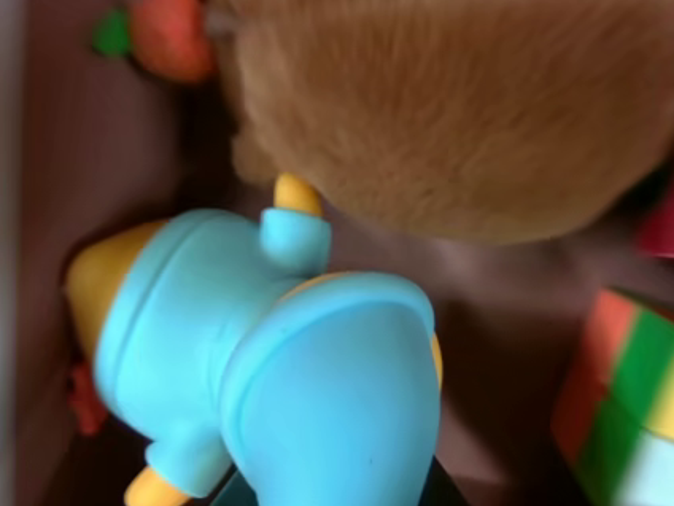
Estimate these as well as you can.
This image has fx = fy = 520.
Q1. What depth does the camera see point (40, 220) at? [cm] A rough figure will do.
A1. 10 cm from the camera.

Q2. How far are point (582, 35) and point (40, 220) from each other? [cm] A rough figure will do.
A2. It's about 11 cm.

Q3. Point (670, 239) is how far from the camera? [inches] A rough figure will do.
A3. I'd say 5 in.

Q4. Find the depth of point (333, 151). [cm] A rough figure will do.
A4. Roughly 10 cm.

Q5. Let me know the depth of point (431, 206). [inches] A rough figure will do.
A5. It's 4 in away.

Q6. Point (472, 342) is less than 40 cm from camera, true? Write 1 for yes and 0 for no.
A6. 1

